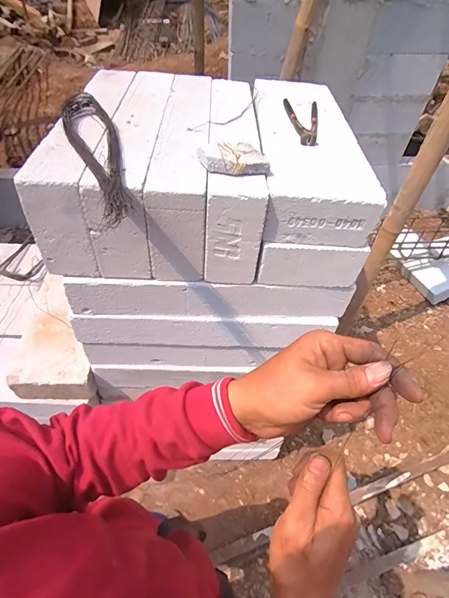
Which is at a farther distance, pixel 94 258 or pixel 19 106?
pixel 19 106

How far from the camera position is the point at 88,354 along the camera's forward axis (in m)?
0.850

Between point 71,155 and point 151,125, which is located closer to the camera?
point 71,155

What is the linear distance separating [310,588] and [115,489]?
19.6 centimetres

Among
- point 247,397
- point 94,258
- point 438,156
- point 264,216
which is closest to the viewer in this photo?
point 247,397

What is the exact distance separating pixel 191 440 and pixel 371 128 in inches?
80.96

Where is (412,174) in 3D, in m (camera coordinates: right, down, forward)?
(0.595, -0.393, 1.104)

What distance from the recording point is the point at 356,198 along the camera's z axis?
56.9cm

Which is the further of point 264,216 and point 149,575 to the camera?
point 264,216

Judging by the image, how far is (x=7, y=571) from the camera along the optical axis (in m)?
0.207

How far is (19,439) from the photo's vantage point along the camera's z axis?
0.323 metres

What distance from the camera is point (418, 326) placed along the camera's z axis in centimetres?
188.5

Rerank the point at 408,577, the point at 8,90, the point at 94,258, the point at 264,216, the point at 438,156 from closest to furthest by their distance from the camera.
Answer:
the point at 264,216, the point at 94,258, the point at 438,156, the point at 408,577, the point at 8,90

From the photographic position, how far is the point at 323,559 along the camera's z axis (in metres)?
0.273

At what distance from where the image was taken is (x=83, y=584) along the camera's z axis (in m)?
0.231

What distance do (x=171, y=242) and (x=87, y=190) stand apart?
6.24 inches

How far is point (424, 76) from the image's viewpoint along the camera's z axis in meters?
1.688

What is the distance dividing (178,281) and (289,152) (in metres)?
0.328

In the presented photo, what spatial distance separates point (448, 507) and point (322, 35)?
6.561 ft

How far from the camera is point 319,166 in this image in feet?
2.070

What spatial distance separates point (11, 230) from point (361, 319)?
7.458 feet

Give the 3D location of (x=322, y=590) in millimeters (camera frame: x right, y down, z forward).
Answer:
(77, 230, 277)

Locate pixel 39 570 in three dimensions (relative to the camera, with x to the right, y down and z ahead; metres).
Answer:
(-0.116, 0.171, 0.220)
